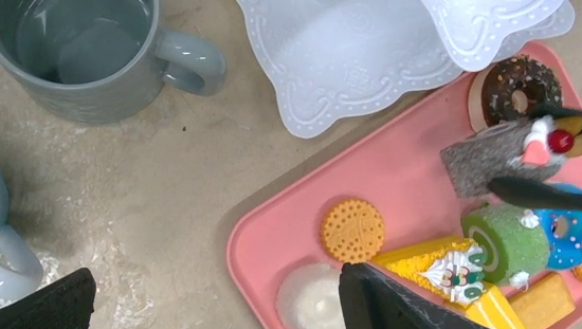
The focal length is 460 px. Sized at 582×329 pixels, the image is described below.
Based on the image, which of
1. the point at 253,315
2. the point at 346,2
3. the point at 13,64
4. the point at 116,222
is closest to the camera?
the point at 13,64

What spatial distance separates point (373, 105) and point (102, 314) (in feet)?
0.780

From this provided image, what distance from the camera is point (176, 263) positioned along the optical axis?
0.309m

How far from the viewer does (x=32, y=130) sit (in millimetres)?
288

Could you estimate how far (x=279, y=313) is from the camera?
319 mm

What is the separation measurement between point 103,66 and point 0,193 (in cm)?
10.5

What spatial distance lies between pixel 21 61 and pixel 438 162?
11.78 inches

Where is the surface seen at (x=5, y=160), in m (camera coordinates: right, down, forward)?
(-0.188, -0.003, 0.282)

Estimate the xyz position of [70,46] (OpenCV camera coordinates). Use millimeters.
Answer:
(-146, -79, 293)

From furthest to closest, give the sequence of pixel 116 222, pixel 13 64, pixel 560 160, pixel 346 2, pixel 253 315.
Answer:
pixel 346 2
pixel 253 315
pixel 116 222
pixel 560 160
pixel 13 64

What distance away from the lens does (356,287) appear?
0.453 ft

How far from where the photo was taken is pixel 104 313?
294 mm

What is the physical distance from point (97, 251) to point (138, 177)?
0.057 metres

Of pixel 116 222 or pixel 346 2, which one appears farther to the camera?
pixel 346 2

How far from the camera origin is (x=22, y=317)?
9.1cm

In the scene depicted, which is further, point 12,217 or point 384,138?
point 384,138

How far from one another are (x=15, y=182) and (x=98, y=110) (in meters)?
0.085

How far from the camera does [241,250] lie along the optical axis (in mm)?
321

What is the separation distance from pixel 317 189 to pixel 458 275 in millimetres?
113

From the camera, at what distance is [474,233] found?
35.1cm

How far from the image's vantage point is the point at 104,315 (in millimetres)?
294

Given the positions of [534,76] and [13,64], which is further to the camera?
[534,76]

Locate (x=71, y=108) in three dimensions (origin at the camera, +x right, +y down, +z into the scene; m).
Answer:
(-0.123, -0.032, 0.247)
